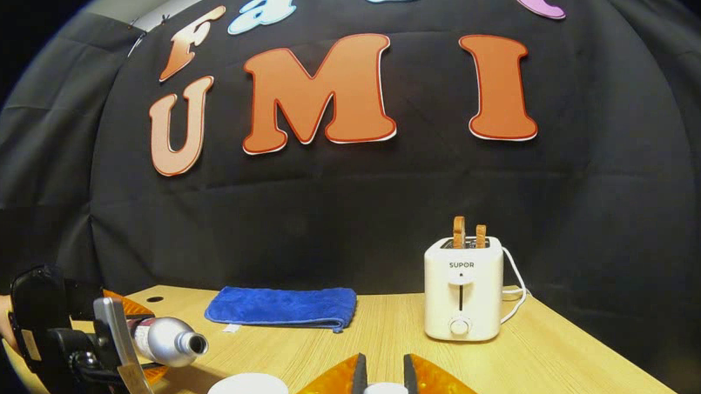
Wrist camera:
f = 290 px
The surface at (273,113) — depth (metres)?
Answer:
0.630 metres
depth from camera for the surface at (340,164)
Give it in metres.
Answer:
0.601 metres
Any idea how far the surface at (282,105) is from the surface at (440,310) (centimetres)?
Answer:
59.2 centimetres
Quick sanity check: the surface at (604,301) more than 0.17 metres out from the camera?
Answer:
yes
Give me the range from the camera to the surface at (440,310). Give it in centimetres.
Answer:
36.2 centimetres
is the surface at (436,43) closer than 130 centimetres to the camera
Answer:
yes
